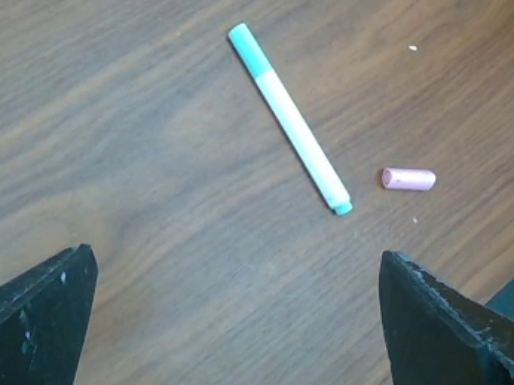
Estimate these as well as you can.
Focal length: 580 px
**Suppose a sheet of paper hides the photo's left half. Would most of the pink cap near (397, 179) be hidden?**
No.

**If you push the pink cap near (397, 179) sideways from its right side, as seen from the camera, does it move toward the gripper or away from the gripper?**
Toward the gripper.

